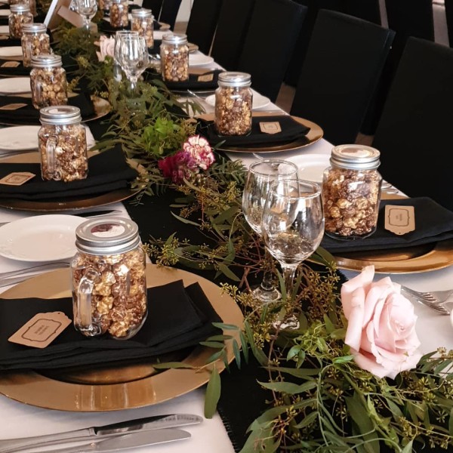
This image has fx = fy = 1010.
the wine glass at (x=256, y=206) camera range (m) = 1.40
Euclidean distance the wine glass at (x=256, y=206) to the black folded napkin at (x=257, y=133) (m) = 0.58
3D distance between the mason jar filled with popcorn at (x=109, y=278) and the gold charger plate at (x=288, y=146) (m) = 0.75
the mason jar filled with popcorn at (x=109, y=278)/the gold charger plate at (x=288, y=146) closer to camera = mason jar filled with popcorn
